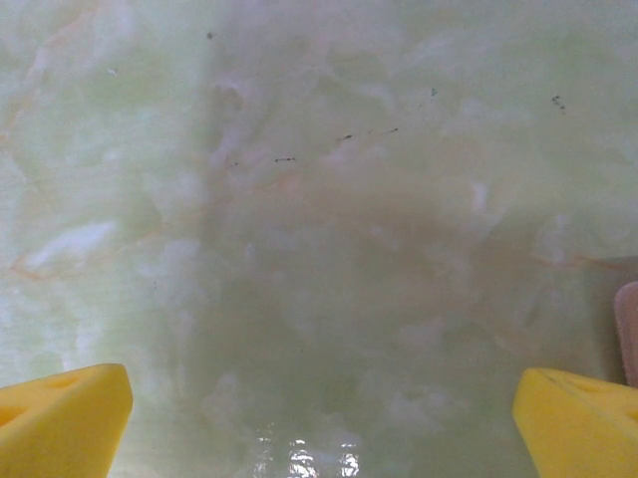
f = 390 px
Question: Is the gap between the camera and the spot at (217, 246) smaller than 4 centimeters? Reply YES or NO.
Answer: NO

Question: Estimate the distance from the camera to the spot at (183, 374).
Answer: roughly 10.6 centimeters

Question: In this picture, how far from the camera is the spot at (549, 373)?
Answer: roughly 8.3 centimeters

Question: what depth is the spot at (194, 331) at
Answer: roughly 10.6 centimeters

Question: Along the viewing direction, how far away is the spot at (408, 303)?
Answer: roughly 9.7 centimeters

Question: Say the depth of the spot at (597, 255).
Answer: roughly 9.1 centimeters

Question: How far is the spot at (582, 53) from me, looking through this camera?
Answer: roughly 9.2 centimeters

